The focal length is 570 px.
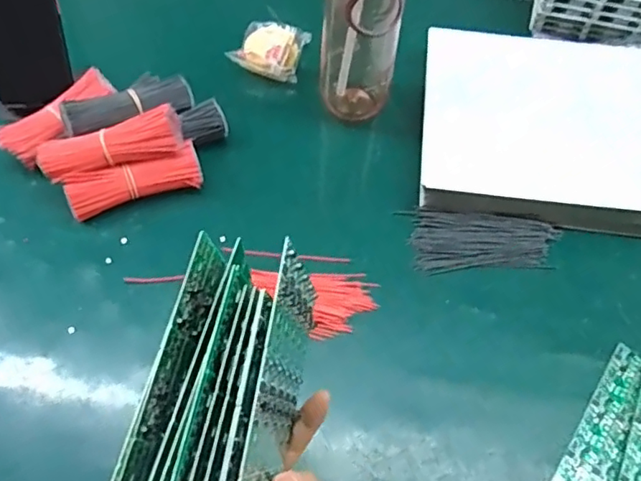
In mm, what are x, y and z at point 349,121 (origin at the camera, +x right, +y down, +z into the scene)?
(31, -126, 604)

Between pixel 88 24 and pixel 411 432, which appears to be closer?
pixel 411 432

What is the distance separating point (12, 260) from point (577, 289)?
49.4cm

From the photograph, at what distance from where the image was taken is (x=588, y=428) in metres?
0.427

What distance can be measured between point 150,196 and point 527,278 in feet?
1.155

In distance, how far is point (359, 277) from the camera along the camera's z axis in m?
0.497

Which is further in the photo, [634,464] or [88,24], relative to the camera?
[88,24]

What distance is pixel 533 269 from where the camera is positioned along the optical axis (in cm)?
50.3

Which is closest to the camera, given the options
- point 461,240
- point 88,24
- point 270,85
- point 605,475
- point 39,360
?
point 605,475

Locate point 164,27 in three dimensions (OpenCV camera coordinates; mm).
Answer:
(-256, -349, 932)

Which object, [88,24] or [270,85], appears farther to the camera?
[88,24]

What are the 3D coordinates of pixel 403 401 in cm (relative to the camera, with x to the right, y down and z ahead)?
(6.5, 12.6, 44.5)

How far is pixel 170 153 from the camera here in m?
0.522

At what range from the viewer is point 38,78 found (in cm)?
78.3

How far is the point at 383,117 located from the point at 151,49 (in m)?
0.525

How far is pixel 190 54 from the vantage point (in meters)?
0.964

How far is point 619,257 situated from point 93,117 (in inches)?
19.53

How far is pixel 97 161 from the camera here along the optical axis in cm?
50.1

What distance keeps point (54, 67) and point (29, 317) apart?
17.48 inches

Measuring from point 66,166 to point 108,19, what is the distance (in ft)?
1.727

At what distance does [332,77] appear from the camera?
60.9cm

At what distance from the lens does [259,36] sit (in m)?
0.632

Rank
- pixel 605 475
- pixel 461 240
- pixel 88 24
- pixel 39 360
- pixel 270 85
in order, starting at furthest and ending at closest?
pixel 88 24, pixel 270 85, pixel 461 240, pixel 39 360, pixel 605 475
